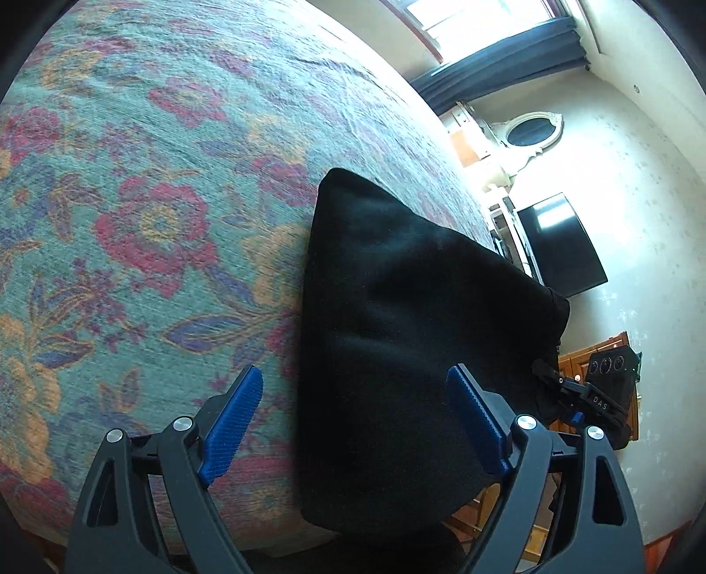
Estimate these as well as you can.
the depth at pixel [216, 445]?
About 6.5 cm.
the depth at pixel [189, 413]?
About 10.8 cm.
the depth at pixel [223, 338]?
About 13.7 cm.
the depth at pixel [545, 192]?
About 196.8 cm.
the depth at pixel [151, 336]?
About 10.6 cm.
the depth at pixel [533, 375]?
About 24.7 cm.
